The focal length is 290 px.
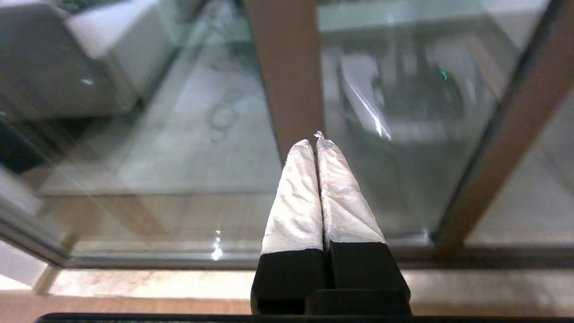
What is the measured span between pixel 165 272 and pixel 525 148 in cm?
116.9

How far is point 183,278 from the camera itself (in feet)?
3.582

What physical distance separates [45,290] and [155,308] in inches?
18.21

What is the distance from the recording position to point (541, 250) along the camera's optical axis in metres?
0.865

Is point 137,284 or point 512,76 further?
point 137,284

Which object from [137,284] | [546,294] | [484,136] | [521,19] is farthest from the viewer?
[137,284]

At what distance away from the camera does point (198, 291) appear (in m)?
1.056

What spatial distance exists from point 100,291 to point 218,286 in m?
0.471

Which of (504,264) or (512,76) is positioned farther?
(504,264)

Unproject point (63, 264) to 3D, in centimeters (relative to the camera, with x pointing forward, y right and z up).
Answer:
(115.1, -88.9, -39.4)

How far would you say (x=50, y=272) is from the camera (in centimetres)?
112.0

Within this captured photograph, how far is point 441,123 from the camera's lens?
0.531 metres

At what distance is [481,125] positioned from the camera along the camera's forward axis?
528mm

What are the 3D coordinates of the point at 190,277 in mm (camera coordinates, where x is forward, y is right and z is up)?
(1093, -363, -423)

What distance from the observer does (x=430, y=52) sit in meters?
0.428

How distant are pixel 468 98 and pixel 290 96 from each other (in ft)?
1.011

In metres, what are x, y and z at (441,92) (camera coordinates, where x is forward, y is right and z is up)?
(0.481, 0.257, 0.121)

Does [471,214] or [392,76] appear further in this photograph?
[471,214]

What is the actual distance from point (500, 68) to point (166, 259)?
1164 mm

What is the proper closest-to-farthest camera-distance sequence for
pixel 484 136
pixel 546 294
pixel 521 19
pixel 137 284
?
pixel 521 19 < pixel 484 136 < pixel 546 294 < pixel 137 284

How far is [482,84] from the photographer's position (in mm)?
464

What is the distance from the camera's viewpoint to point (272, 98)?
0.423 meters

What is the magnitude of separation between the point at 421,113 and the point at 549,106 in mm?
191
